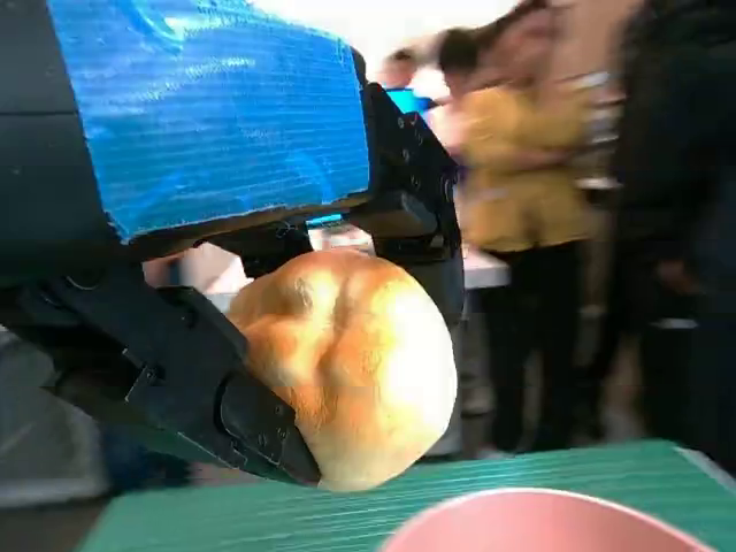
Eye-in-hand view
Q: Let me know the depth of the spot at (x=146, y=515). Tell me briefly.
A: Estimated at 42.3 centimetres.
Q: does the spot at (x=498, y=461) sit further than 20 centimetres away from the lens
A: yep
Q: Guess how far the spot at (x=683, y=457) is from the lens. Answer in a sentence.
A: The spot at (x=683, y=457) sits about 45.5 centimetres away.
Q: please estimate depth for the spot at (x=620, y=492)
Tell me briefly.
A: Approximately 41.3 centimetres.
